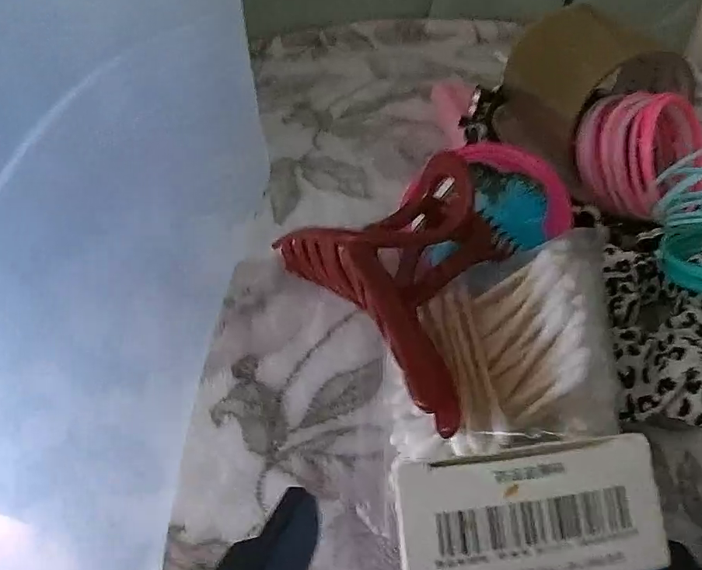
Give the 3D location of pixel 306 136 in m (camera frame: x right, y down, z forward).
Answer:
(-0.032, -0.097, 0.305)

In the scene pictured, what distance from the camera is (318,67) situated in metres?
0.37

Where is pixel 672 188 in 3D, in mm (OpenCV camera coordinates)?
(121, -43, 154)

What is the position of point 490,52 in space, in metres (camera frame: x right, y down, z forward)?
(0.105, -0.200, 0.359)

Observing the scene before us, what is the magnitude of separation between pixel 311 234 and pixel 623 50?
17.3 centimetres

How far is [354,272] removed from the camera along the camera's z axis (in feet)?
0.54

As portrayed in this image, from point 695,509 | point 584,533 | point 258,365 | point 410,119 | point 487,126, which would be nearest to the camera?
point 584,533

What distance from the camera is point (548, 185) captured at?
0.591 ft

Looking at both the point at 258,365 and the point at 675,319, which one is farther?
the point at 258,365

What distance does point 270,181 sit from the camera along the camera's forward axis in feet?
0.91

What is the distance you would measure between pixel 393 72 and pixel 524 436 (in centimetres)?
31.2

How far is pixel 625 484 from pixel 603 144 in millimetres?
160

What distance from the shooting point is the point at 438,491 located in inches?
2.93

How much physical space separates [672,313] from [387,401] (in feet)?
0.36

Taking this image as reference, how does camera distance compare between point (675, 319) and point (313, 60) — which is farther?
point (313, 60)

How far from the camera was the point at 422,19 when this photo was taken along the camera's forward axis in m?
0.38

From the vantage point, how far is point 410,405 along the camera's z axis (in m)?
0.16

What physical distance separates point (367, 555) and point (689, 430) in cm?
12.9

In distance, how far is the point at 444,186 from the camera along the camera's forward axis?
188 millimetres

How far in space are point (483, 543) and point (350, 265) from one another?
111mm

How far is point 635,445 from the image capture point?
7.1 centimetres

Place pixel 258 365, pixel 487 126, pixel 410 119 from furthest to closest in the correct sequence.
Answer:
1. pixel 410 119
2. pixel 487 126
3. pixel 258 365
